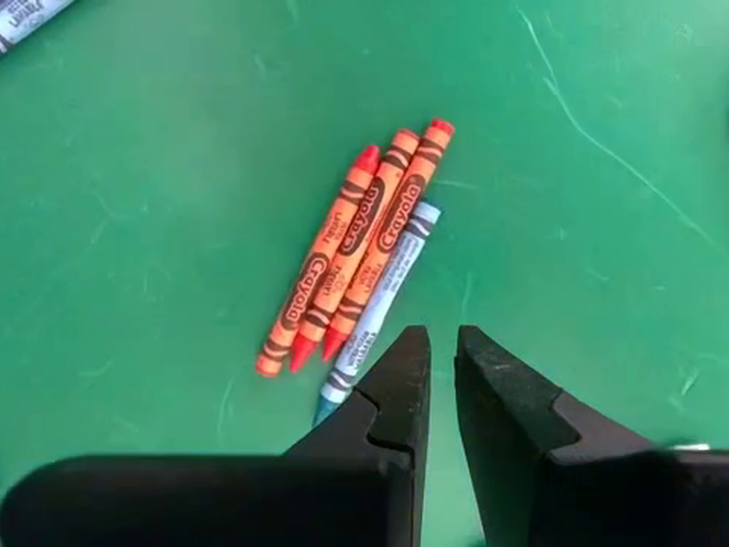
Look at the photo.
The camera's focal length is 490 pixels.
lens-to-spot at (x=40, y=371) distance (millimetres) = 182
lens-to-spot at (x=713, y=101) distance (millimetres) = 172
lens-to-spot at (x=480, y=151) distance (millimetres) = 173
